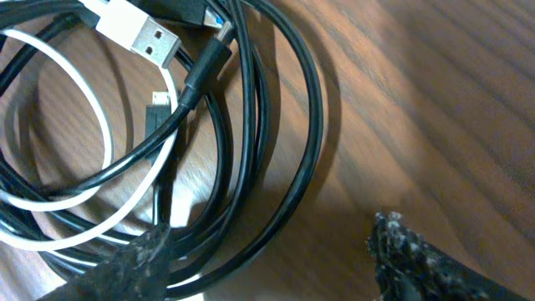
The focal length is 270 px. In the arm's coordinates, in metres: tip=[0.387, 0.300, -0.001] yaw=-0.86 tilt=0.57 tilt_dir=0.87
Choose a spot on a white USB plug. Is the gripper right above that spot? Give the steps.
White USB plug: pixel (127, 25)
Spot straight below the gripper: (264, 247)
Error right in the image ≈ -0.044 m
Error up in the image ≈ 0.073 m
Image right, in the arm's axes = (cos(yaw), sin(yaw)) = (cos(-0.86), sin(-0.86)) = (0.652, -0.758)
Image up, in the arm's axes = (-sin(yaw), cos(yaw)) = (0.758, 0.652)
Move = error right × image right + error up × image up = -0.044 × (0.652, -0.758) + 0.073 × (0.758, 0.652) = (0.027, 0.081) m
Goal = tip + move = (0.387, 0.300) + (0.027, 0.081) = (0.414, 0.381) m
Length of the move = √(0.027² + 0.081²) = 0.085 m
Lined up (within 0.02 m)? 0.085 ≥ 0.02, so no
